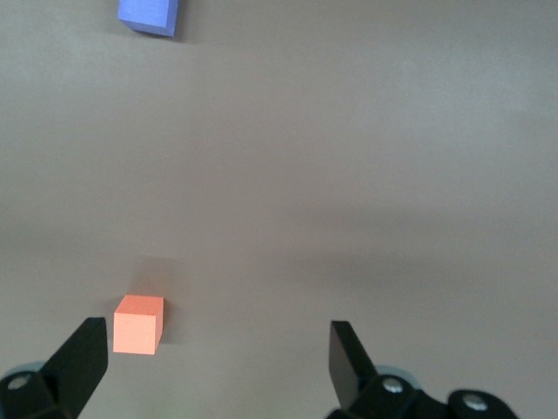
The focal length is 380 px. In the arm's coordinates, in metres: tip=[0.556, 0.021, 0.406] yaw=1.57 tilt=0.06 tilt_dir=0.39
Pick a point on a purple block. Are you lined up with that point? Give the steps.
Purple block: pixel (146, 2)
Going straight down, the gripper lands at: (230, 182)
Gap right in the picture ~ -0.097 m
Gap up in the picture ~ 0.233 m
Picture right, in the arm's axes = (cos(yaw), sin(yaw)) = (cos(1.57), sin(1.57)) = (0.001, 1.000)
Picture up, in the arm's axes = (-sin(yaw), cos(yaw)) = (-1.000, 0.001)
Move = gap right * picture right + gap up * picture up = -0.097 * (0.001, 1.000) + 0.233 * (-1.000, 0.001) = (-0.233, -0.097) m
Target = tip + move = (0.556, 0.021) + (-0.233, -0.097) = (0.323, -0.076) m
Distance to move = sqrt((-0.233)**2 + (-0.097)**2) = 0.252 m
Lined up (within 0.02 m)? 0.252 >= 0.02, so no
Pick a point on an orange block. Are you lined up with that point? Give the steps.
Orange block: pixel (138, 324)
Going straight down, the gripper lands at: (230, 182)
Gap right in the picture ~ -0.135 m
Gap up in the picture ~ -0.197 m
Picture right, in the arm's axes = (cos(yaw), sin(yaw)) = (cos(1.57), sin(1.57)) = (0.001, 1.000)
Picture up, in the arm's axes = (-sin(yaw), cos(yaw)) = (-1.000, 0.001)
Move = gap right * picture right + gap up * picture up = -0.135 * (0.001, 1.000) + (-0.197) * (-1.000, 0.001) = (0.197, -0.135) m
Target = tip + move = (0.556, 0.021) + (0.197, -0.135) = (0.753, -0.114) m
Distance to move = sqrt(0.197**2 + (-0.135)**2) = 0.239 m
Lined up (within 0.02 m)? 0.239 >= 0.02, so no
